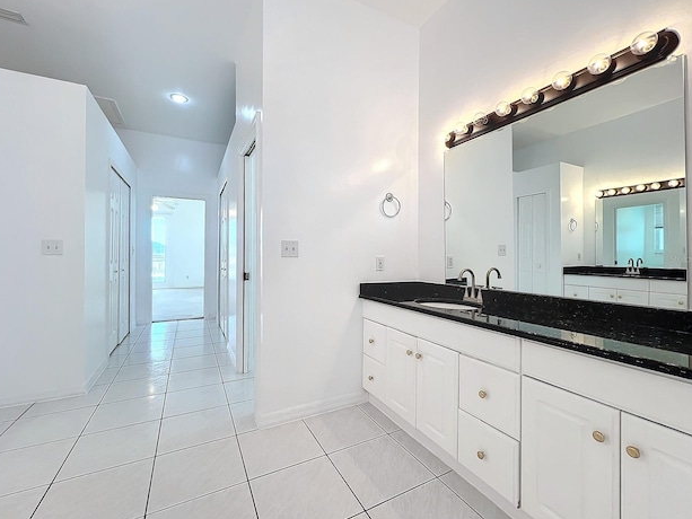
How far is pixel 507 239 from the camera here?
1.99m

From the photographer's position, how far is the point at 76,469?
169cm

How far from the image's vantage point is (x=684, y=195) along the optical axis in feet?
4.17

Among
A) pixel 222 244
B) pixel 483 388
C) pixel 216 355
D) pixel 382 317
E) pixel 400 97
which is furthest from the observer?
pixel 222 244

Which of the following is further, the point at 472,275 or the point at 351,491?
the point at 472,275

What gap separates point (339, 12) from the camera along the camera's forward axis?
231 centimetres

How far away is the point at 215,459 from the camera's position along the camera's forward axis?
176cm

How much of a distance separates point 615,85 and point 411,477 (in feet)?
6.81

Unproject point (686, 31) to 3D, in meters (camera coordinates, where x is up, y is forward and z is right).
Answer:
(0.87, 1.23, 1.31)

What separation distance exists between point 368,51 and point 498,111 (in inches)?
43.6

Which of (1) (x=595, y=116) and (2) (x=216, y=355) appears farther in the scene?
(2) (x=216, y=355)

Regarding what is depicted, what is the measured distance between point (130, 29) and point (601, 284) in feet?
12.4

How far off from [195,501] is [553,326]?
1.80 m

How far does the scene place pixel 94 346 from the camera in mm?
2843

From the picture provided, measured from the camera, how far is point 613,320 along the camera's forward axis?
4.59ft

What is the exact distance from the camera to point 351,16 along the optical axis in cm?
236

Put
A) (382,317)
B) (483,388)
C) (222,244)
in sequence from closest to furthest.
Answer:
(483,388) → (382,317) → (222,244)

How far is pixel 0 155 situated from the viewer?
2.38 metres

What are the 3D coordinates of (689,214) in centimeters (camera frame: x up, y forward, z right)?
(17, 125, 133)

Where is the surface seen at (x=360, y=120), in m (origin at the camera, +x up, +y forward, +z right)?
(1.02, 2.40, 0.11)

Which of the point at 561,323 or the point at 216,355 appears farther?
the point at 216,355

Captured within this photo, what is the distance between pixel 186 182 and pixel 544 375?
5376 mm

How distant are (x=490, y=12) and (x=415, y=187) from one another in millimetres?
1182
